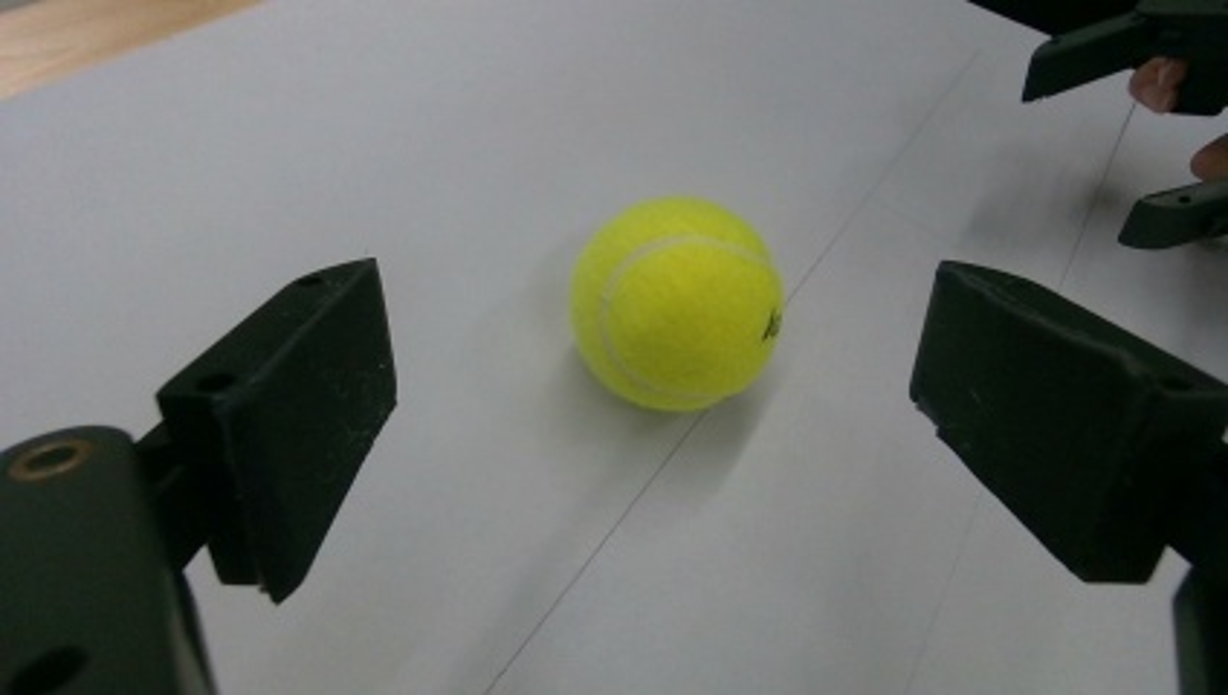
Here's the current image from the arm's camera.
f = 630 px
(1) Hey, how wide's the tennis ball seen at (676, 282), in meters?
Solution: about 0.062 meters
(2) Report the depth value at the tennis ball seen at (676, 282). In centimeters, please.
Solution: about 16.9 centimeters
